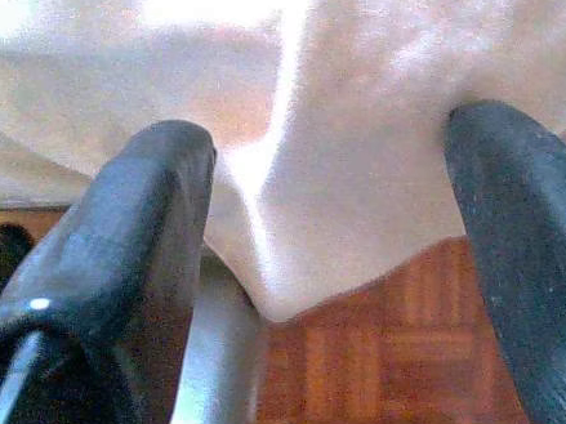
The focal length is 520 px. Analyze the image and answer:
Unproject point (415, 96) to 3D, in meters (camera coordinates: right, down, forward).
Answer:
(0.024, -0.021, 0.091)

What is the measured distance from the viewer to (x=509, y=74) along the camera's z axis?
91 mm

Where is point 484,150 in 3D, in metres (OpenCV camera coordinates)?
(0.032, -0.010, 0.078)

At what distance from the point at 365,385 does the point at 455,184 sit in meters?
0.75

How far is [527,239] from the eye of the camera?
6.4 cm

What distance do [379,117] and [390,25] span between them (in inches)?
0.69

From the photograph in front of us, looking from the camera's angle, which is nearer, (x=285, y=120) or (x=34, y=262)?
(x=34, y=262)

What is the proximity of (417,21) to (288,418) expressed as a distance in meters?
0.79

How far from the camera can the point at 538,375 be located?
6.3cm

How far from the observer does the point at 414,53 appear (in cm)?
8.6

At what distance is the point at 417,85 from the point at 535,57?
0.077ft

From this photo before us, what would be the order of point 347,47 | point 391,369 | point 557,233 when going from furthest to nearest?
point 391,369, point 347,47, point 557,233

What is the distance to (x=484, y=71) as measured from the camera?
89mm

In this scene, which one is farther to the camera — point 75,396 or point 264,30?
point 264,30

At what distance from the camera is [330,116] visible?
0.312 ft

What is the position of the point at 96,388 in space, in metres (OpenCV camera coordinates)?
(-0.021, 0.020, 0.060)

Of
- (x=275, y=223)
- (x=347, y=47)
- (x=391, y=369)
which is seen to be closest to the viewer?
(x=347, y=47)

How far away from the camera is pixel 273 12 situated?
0.09 m

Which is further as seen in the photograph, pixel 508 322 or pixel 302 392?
pixel 302 392

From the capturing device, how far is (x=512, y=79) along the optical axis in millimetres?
92

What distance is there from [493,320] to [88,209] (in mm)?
61

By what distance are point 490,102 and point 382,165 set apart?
3.0 centimetres

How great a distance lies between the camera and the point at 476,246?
0.09 meters
